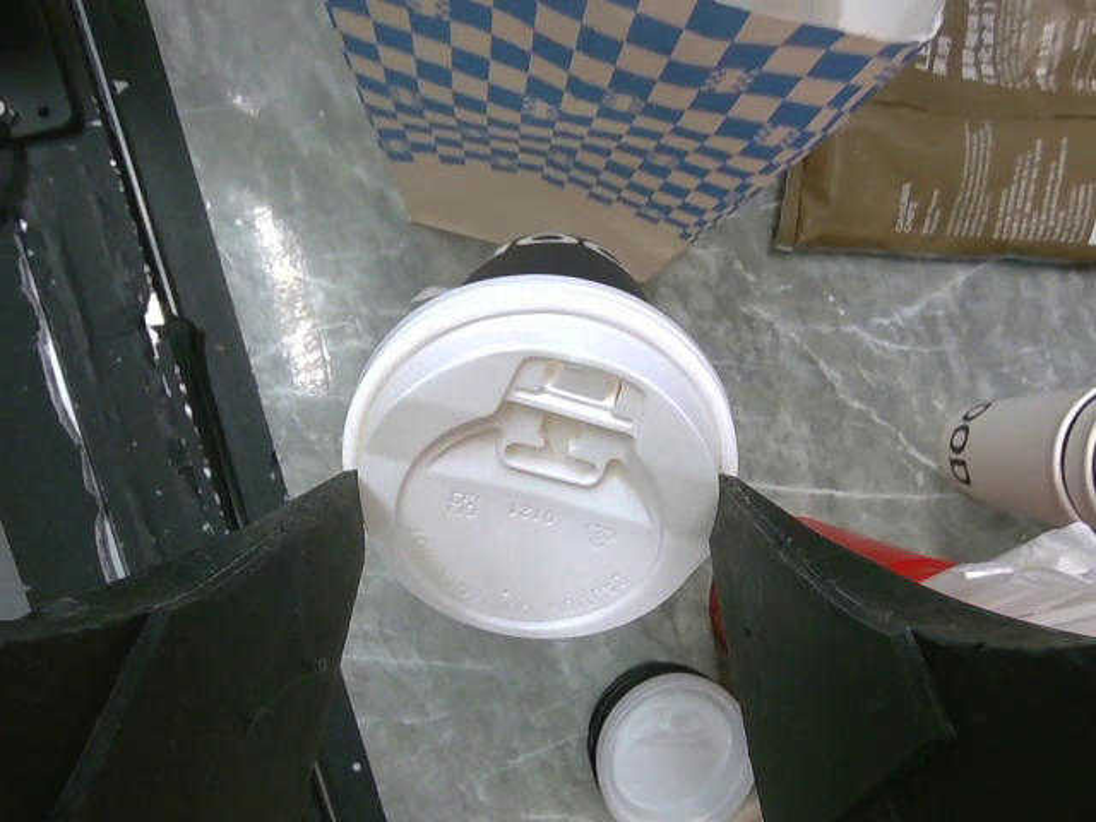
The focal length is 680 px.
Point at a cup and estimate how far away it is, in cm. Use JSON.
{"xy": [1014, 452], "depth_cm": 36.7}
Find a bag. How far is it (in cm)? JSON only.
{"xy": [619, 124], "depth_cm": 22.0}
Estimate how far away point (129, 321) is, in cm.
39.2
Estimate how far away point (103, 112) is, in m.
0.395
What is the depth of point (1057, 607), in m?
0.243
